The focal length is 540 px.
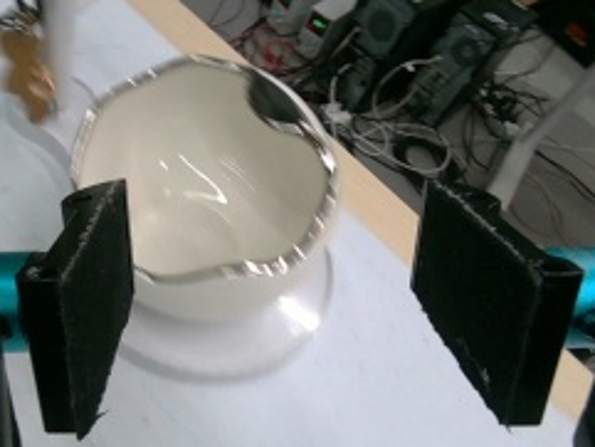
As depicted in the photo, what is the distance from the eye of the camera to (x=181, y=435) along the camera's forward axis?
26.0 centimetres

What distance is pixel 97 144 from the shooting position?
25.9 centimetres

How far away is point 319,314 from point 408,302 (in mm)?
81

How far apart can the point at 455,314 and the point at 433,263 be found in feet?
0.039

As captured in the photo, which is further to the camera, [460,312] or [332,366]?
[332,366]

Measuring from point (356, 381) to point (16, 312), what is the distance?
0.889 feet

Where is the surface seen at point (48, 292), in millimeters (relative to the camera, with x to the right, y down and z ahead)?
(-34, 9, 69)

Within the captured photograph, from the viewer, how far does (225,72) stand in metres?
0.277

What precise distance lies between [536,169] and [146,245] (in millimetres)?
1737

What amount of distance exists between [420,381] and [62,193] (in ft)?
0.823

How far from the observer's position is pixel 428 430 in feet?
1.050

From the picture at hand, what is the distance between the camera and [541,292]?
0.078 meters

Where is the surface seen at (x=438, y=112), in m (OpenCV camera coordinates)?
(0.417, -0.333, 1.698)

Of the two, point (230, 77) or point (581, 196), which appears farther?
point (581, 196)

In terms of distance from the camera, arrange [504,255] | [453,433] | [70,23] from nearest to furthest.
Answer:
[504,255], [70,23], [453,433]

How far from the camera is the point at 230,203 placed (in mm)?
320

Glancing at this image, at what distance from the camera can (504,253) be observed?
0.279ft

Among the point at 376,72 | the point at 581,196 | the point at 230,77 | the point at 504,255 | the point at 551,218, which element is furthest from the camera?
the point at 581,196

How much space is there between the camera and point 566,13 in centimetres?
252.4

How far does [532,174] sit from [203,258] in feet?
5.470

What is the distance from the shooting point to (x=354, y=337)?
13.37 inches

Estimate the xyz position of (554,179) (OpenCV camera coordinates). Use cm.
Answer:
(80.3, -13.8, 181.1)

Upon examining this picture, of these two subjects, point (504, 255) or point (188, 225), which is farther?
point (188, 225)
